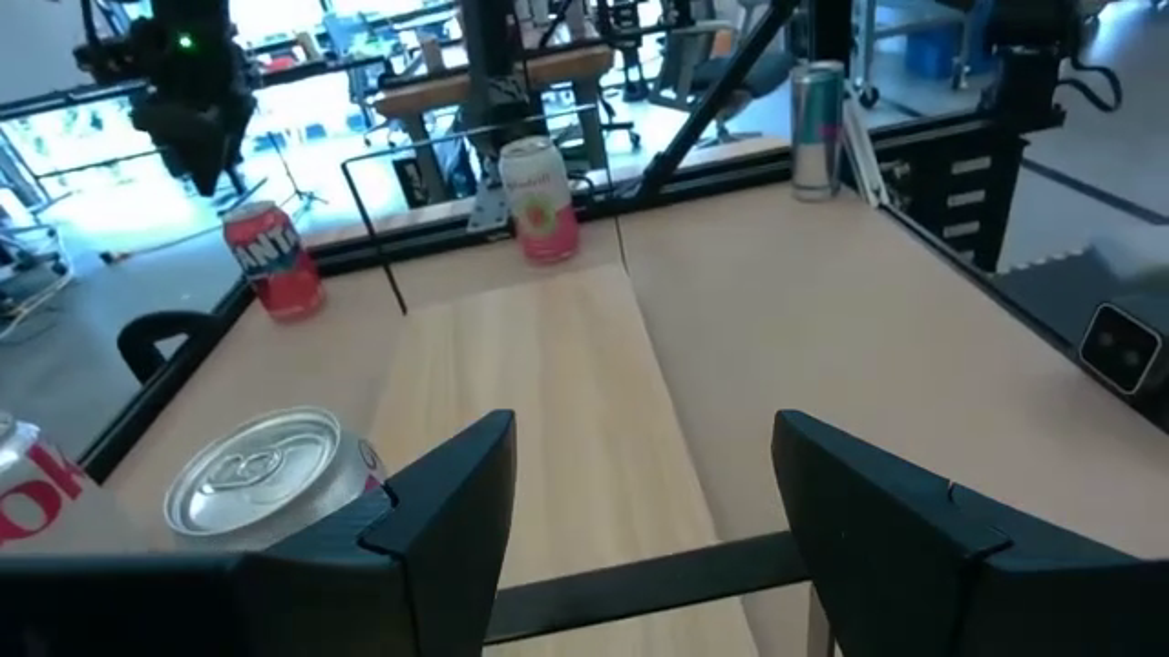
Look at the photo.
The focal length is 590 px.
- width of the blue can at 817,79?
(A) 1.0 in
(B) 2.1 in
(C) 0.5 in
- B
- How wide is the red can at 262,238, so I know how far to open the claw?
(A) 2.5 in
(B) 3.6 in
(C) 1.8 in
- A
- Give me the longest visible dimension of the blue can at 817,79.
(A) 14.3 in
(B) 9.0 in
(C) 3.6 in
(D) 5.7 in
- D
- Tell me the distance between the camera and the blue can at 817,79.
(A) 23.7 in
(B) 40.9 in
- A
